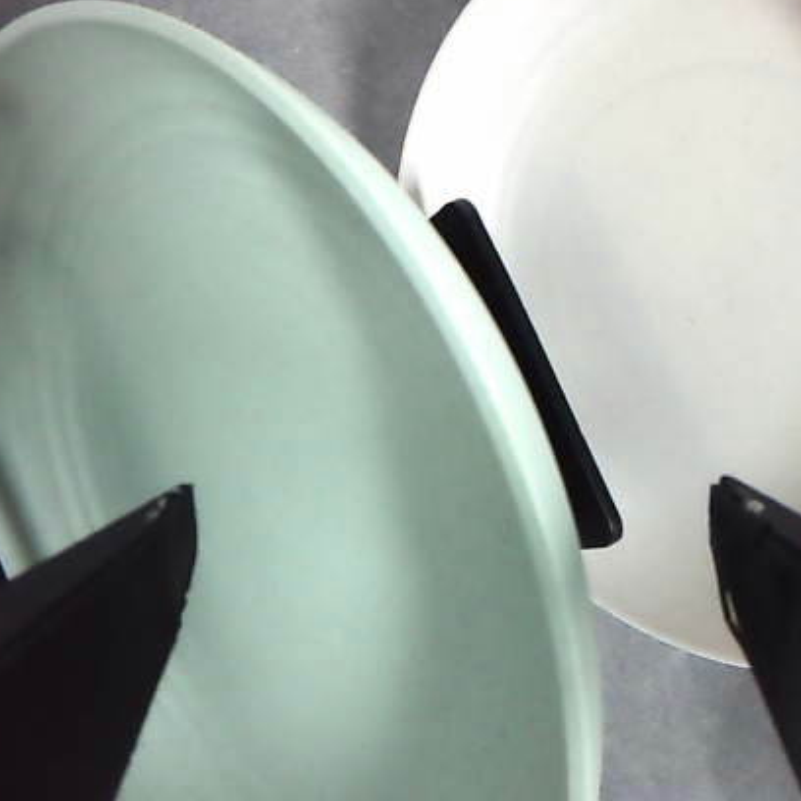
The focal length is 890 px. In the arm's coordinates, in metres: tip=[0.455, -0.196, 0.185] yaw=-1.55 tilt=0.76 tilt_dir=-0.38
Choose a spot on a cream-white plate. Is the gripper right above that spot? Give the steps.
Cream-white plate: pixel (756, 234)
Spot straight below the gripper: (453, 511)
Error right in the picture ≈ 0.100 m
Error up in the picture ≈ 0.080 m
Picture right, in the arm's axes = (cos(yaw), sin(yaw)) = (cos(-1.55), sin(-1.55)) = (0.021, -1.000)
Picture up, in the arm's axes = (-sin(yaw), cos(yaw)) = (1.000, 0.021)
Move = error right × picture right + error up × picture up = 0.100 × (0.021, -1.000) + 0.080 × (1.000, 0.021) = (0.082, -0.098) m
New position = tip + move = (0.455, -0.196) + (0.082, -0.098) = (0.537, -0.294) m
Length of the move = √(0.082² + (-0.098)²) = 0.128 m
Lined up (within 0.02 m)? 0.128 ≥ 0.02, so no
